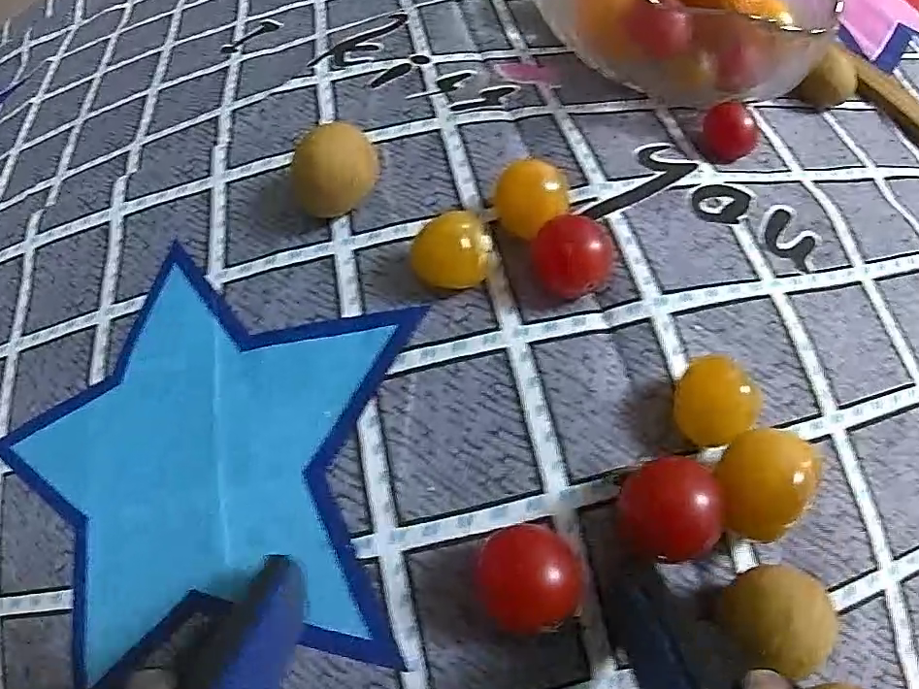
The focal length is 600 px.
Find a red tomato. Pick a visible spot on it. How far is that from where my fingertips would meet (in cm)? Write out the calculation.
Where the fingertips would meet: at (455, 564), depth: about 13.1 cm
Red tomato: at (528, 572), depth: about 10.9 cm
Ahead = object depth - fingertip depth = 10.9 - 13.1 = -2.2 cm
Right of the fingertips: about 1.4 cm
Down from the fingertips: about -0.4 cm
Distance = sqrt(ahead^2 + right^2 + down^2) = sqrt((-2.2)^2 + 1.4^2 + (-0.4)^2) = 2.6 cm
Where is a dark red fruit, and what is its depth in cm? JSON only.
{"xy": [572, 247], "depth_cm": 14.2}
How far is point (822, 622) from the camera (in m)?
0.097
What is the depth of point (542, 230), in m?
0.145
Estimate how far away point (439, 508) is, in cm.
13.3
